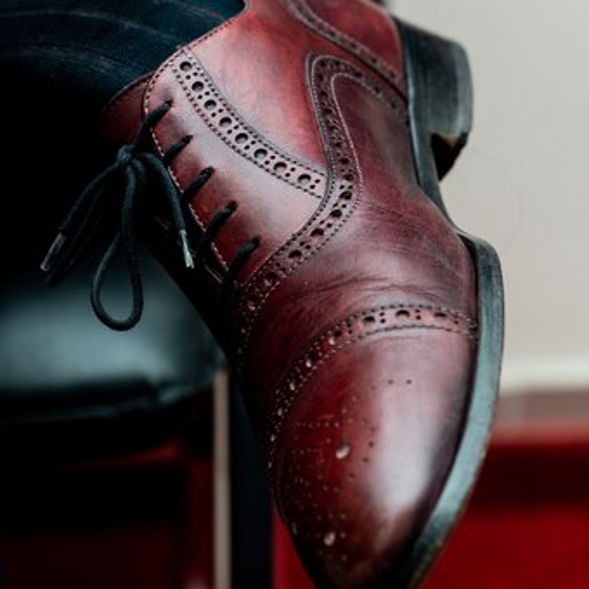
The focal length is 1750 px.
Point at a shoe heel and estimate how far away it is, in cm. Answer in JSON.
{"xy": [437, 103], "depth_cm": 77.3}
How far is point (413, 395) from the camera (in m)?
0.633
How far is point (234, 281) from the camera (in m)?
0.700
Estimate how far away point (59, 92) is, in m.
0.744
